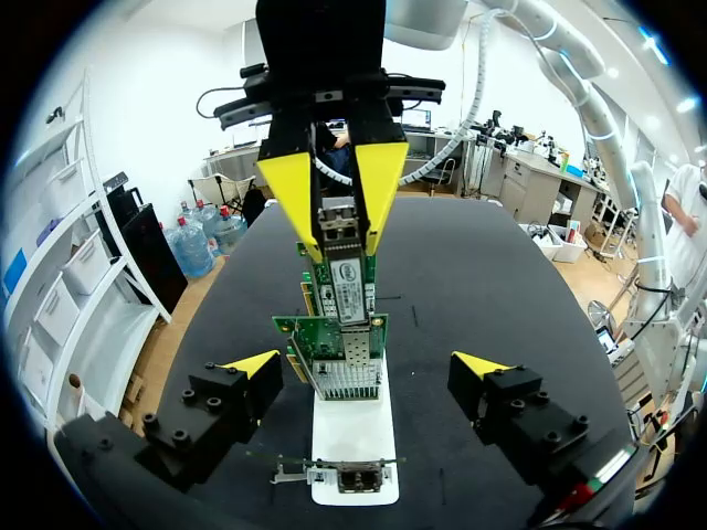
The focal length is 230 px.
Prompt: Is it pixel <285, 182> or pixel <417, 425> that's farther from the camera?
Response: pixel <417, 425>

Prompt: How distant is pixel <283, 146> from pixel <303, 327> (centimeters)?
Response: 10.6 centimetres

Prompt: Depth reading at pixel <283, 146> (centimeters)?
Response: 11.3 centimetres

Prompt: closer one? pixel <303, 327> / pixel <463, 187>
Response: pixel <303, 327>

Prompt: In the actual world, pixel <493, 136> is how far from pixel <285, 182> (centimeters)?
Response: 225.1 centimetres

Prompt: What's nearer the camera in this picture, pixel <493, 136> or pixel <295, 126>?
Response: pixel <295, 126>

